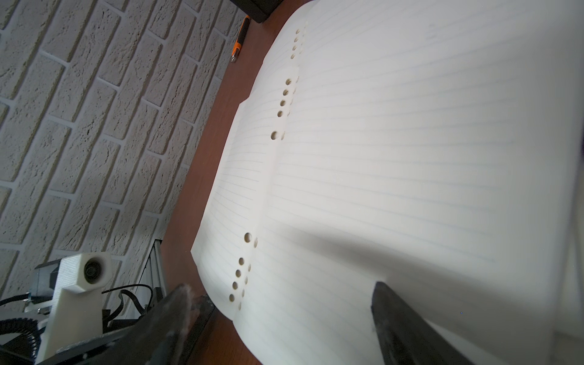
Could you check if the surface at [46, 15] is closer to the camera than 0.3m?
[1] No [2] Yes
1
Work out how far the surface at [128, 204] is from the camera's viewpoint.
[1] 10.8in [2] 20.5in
2
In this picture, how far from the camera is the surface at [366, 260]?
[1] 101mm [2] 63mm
1
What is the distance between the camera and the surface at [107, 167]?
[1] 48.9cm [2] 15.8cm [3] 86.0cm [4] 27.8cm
1
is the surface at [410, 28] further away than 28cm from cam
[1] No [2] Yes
1
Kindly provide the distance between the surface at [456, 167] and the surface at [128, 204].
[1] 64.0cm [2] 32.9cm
1
